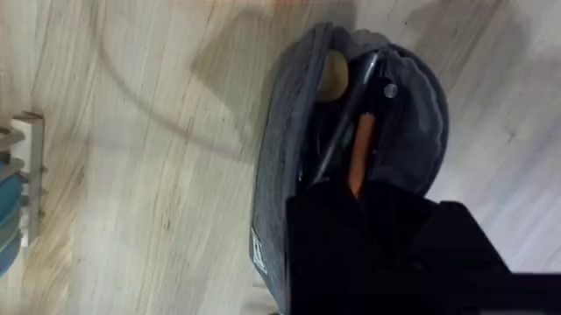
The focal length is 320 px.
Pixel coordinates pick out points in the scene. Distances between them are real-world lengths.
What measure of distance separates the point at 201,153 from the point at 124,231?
11.5 cm

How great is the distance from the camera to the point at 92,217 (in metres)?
0.302

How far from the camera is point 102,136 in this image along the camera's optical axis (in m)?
0.270

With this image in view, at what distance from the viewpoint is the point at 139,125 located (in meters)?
0.267

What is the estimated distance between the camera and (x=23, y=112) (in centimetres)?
25.9

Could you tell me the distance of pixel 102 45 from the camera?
24.1 cm

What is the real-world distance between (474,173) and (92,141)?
343mm

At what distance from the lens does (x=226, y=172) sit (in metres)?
0.288

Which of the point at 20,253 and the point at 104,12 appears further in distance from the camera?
the point at 20,253

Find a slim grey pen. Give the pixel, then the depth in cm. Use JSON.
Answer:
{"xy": [348, 114], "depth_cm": 22.8}

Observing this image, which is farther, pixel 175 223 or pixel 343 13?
pixel 175 223

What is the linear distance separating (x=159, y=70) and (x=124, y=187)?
0.114 meters

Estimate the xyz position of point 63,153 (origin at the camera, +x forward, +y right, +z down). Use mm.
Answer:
(275, -185, -6)

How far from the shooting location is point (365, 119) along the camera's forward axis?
0.742ft

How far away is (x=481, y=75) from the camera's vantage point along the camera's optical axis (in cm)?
26.0

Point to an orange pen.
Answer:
(361, 150)

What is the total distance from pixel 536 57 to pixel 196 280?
0.370m

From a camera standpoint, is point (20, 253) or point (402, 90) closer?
point (402, 90)

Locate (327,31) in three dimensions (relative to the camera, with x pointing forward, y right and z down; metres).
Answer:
(0.204, 0.032, -0.082)
